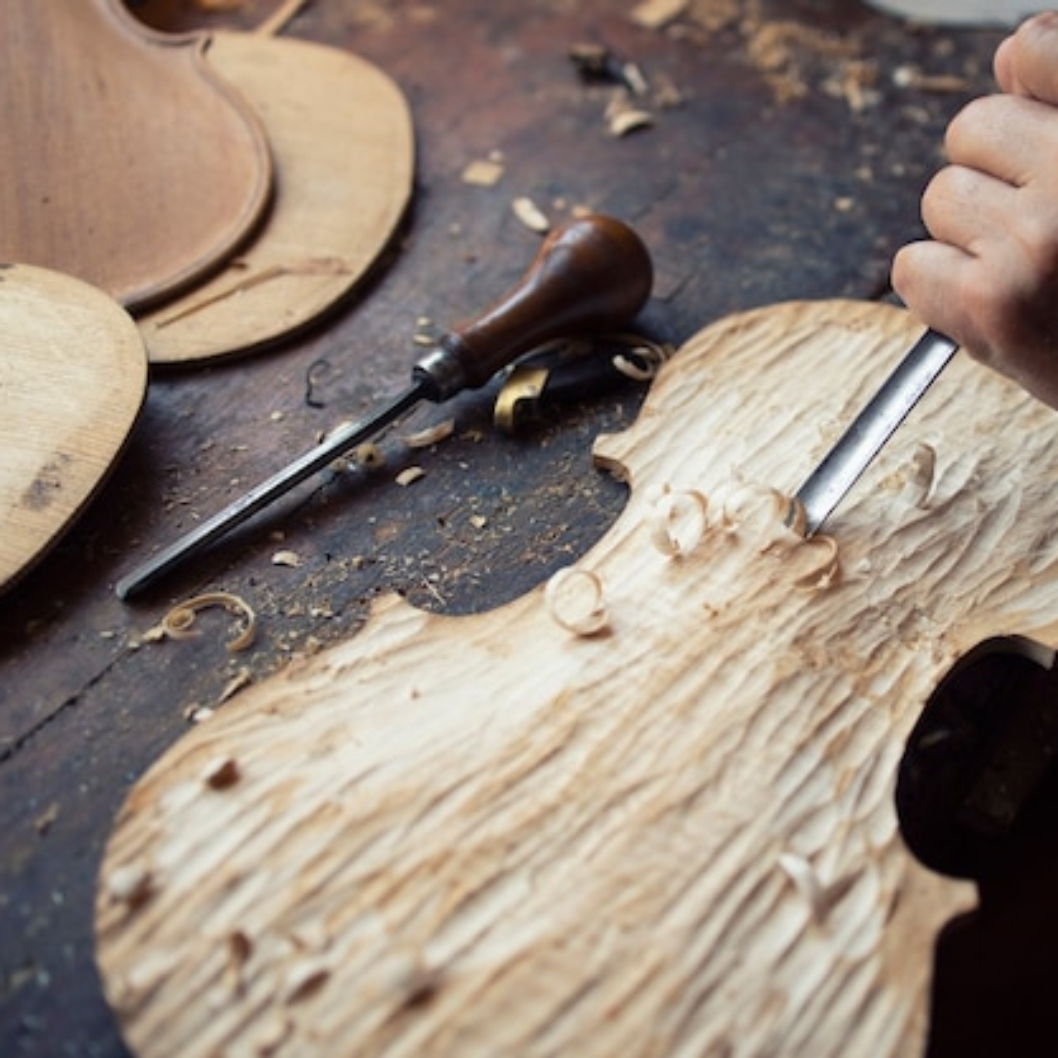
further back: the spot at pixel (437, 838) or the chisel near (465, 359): the chisel near (465, 359)
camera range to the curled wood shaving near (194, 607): 0.541 m
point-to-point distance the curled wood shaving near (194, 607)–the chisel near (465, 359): 0.118 m
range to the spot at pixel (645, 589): 0.521 m
